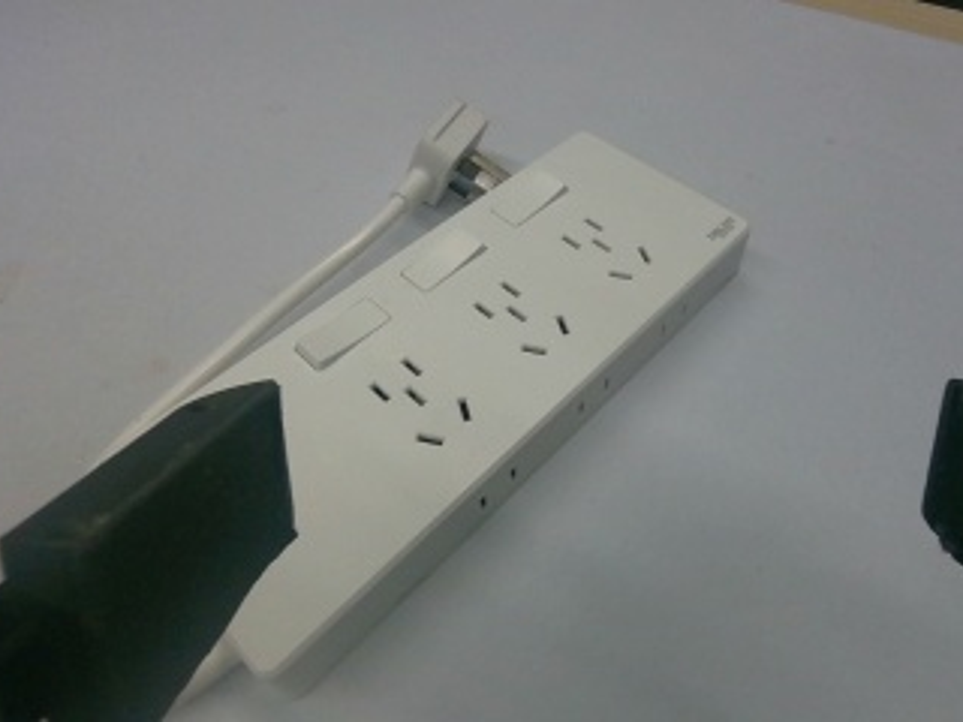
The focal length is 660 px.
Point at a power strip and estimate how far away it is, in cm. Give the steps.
Position in the image: (443, 371)
Edges: (347, 291), (525, 475)
Size in the image = sqrt((525 - 347)^2 + (475 - 291)^2) = 256 px
Real size: about 8.7 cm
Depth = focal length * real size / size in the image = 660 * 8.7 / 256 = 22.4 cm
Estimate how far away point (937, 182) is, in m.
0.296
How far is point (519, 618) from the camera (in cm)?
18.4
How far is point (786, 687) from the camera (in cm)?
17.4
